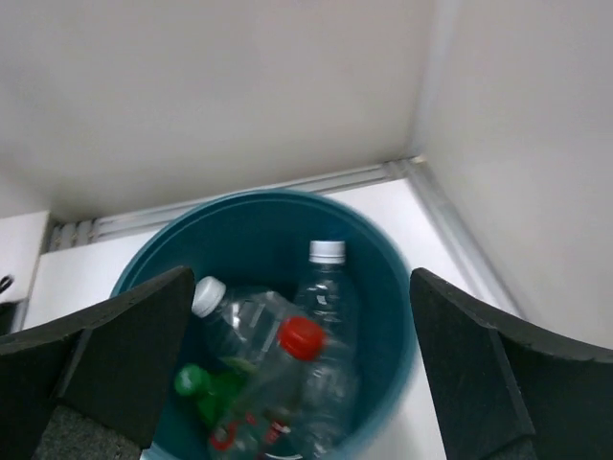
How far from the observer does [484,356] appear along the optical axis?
0.083 m

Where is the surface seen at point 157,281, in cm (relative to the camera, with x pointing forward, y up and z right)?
(12.4, -1.8, -5.2)

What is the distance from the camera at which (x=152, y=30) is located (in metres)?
0.521

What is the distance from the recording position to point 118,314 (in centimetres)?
9.5

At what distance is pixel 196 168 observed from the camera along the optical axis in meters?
0.722

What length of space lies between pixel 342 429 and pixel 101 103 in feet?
1.880

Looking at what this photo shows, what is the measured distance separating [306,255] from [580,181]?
0.326 meters

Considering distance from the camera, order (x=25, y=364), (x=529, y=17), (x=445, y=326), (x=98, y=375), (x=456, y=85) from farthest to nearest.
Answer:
(x=456, y=85), (x=529, y=17), (x=445, y=326), (x=98, y=375), (x=25, y=364)

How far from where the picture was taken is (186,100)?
2.009 ft

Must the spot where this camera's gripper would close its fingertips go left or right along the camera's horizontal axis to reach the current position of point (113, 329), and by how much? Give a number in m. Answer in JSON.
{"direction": "left", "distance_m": 0.044}

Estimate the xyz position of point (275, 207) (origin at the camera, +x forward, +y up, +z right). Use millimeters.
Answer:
(379, 20, -40)

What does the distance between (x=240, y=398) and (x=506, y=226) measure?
46.3 cm

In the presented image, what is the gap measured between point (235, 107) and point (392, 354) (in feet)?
1.646

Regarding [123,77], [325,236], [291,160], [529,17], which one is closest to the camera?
[325,236]

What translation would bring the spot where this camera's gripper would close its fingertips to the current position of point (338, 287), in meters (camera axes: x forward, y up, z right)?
(0.236, -0.042, 0.030)

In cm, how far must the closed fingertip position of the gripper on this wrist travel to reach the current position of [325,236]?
24.1

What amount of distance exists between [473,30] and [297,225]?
430mm

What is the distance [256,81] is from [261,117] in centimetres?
6.9

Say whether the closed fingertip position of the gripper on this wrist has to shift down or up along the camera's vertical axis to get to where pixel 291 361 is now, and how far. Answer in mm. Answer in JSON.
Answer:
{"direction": "down", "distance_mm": 110}

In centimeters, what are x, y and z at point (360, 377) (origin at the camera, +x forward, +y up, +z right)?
(38.3, -15.3, 4.7)

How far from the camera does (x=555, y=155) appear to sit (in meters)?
0.458

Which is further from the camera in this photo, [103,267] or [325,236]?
[103,267]

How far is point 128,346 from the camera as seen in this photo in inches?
3.89

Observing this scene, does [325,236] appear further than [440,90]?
No

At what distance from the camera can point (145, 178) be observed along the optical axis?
2.329ft

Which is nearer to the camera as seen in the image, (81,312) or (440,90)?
(81,312)

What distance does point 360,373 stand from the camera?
1.261 ft
